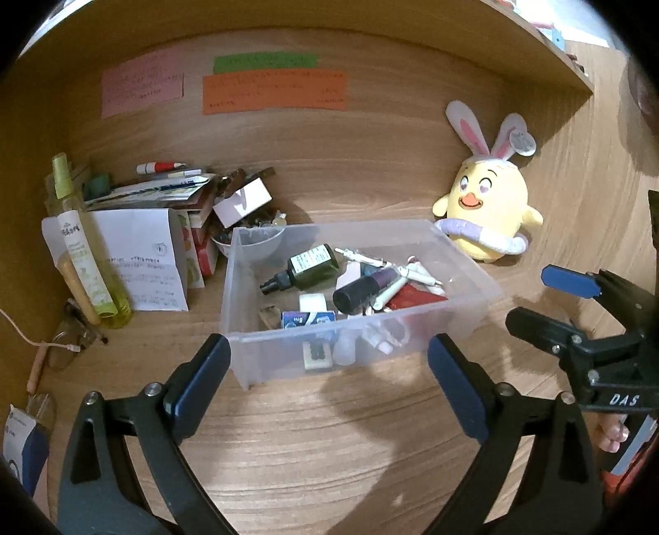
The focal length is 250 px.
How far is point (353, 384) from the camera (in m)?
0.21
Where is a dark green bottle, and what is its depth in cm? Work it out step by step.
Position in the image: (316, 264)
Edges: (260, 289), (336, 257)
Apparent size = √((336 - 260)² + (289 - 257)²) = 82 px
True size ≈ 10.2 cm
Distance = focal length · true size / apparent size = 250 · 10.2 / 82 = 31.1 cm
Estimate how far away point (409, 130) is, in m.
0.36
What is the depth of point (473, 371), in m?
0.07
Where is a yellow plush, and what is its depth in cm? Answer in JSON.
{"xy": [486, 207], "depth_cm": 32.3}
